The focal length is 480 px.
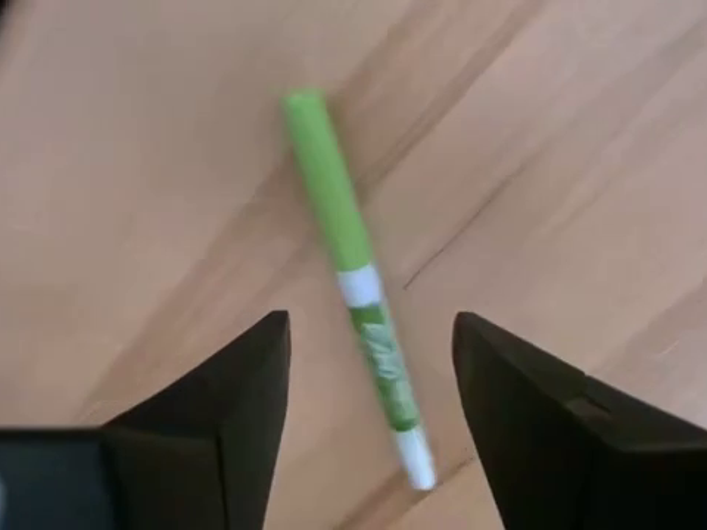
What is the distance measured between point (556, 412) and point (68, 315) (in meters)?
0.106

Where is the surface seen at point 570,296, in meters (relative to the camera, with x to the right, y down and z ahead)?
(0.055, 0.008, 0.124)

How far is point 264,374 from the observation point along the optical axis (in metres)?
0.082

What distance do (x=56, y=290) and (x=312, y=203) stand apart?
0.064 metres

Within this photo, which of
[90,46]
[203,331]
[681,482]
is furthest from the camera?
[203,331]

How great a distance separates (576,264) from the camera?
0.121 meters

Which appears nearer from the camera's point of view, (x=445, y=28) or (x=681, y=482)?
(x=681, y=482)

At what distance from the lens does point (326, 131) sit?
10.1cm

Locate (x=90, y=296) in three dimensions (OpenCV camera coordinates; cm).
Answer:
(-6.2, 0.8, 10.8)

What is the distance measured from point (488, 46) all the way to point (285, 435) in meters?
0.107

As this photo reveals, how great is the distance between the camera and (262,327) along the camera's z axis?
9.5cm

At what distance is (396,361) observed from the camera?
0.123 meters

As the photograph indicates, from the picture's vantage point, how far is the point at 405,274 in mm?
116

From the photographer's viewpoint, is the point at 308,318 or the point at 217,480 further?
the point at 308,318

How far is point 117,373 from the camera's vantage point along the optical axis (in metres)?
0.116

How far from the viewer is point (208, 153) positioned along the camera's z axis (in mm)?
101

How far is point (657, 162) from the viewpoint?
115 mm

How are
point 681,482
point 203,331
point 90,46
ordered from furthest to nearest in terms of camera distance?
1. point 203,331
2. point 90,46
3. point 681,482

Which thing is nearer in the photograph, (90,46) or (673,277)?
(90,46)

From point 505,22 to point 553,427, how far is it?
80 mm

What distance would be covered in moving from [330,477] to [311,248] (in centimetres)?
6.9

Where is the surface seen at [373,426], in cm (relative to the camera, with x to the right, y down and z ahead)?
(0.5, 4.4, 13.1)

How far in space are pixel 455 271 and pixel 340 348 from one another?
34mm
